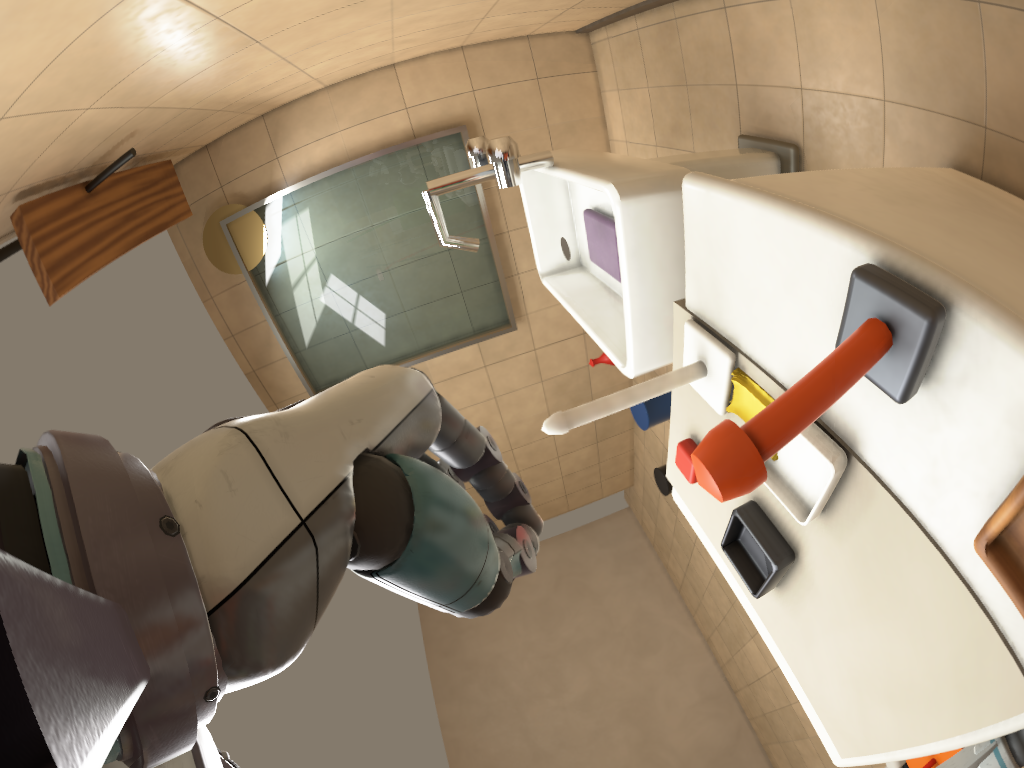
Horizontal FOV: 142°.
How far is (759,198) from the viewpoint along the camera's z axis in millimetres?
305

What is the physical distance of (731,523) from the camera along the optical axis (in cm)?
46.9

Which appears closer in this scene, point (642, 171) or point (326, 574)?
point (326, 574)

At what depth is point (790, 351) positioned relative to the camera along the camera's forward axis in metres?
0.333

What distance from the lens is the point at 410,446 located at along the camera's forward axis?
125mm

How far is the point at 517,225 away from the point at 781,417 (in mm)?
2270

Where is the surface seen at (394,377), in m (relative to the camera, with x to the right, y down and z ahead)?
(-0.039, -0.002, 0.134)

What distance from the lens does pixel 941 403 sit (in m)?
0.173

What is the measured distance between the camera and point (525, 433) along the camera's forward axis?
319.2cm

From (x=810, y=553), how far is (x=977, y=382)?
29.1 cm

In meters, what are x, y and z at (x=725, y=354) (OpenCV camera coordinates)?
(0.242, -0.033, 0.423)

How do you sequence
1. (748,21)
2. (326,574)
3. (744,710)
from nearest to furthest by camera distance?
(326,574)
(748,21)
(744,710)

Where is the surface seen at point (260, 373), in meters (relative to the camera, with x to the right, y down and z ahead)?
(-1.622, -0.068, 2.316)

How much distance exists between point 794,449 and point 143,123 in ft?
5.460

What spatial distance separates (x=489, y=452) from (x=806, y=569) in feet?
1.430

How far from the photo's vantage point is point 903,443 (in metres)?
0.215

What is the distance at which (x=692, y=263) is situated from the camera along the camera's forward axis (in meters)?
0.452

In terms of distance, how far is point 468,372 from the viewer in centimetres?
274.1

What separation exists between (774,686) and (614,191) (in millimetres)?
3121

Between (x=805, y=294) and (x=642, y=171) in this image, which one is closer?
(x=805, y=294)

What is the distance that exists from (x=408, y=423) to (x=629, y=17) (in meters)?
2.157

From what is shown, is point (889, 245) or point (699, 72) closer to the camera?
point (889, 245)

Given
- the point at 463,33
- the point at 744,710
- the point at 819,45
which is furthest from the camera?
the point at 744,710
